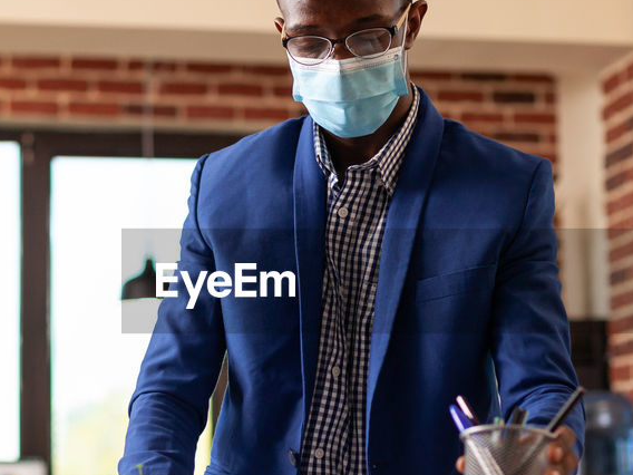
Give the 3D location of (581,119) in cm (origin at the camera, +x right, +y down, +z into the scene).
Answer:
(105, -46, 602)

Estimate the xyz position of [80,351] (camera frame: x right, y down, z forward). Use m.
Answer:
(-0.95, 0.46, 6.15)

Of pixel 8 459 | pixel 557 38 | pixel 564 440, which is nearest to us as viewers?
pixel 564 440

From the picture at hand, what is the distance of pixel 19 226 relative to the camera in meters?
6.21

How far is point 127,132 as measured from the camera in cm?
631

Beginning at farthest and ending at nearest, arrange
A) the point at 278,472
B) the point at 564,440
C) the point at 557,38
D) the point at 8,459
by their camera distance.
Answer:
the point at 8,459 > the point at 557,38 > the point at 278,472 > the point at 564,440

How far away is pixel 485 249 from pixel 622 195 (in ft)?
12.5

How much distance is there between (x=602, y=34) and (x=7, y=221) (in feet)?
8.42

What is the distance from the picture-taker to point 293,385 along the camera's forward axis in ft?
5.32

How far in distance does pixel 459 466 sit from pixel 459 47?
3.93 m

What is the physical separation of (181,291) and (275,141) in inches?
8.1

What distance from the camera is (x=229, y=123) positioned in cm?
627

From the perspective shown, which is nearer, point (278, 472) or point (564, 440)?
point (564, 440)

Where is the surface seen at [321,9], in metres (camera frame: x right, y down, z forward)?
(0.01, -0.23, 1.57)

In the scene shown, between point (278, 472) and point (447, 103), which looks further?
point (447, 103)

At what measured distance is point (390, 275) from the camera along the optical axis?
5.23 feet

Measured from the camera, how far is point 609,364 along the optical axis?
211 inches

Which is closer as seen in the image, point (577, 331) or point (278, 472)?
point (278, 472)

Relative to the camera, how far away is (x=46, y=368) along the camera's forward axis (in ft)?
20.1

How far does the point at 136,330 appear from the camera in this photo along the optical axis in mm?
1979

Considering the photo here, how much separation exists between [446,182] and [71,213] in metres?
4.73

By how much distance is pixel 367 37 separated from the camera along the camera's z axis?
160 centimetres

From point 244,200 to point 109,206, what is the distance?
15.2 ft
